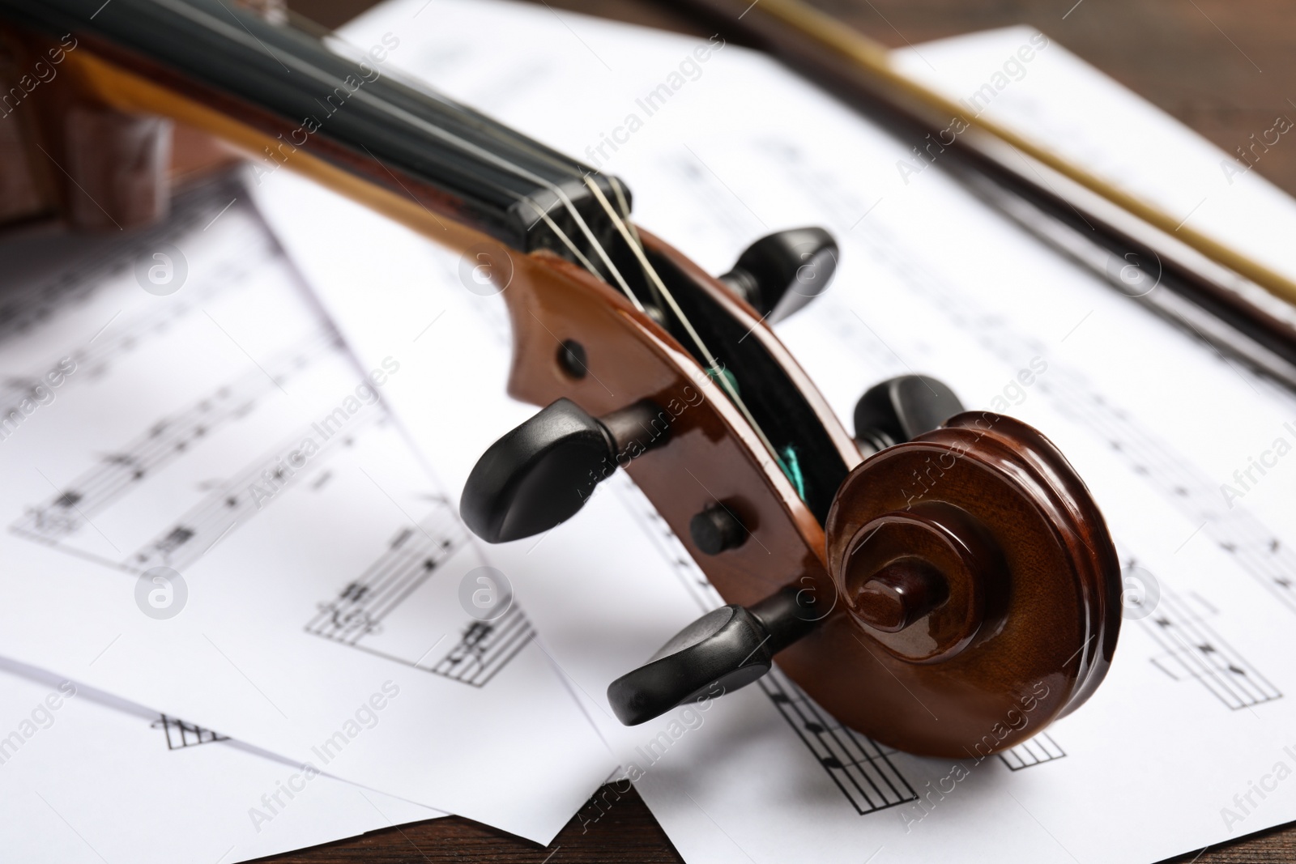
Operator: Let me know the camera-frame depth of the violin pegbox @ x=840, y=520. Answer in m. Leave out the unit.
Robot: 0.239
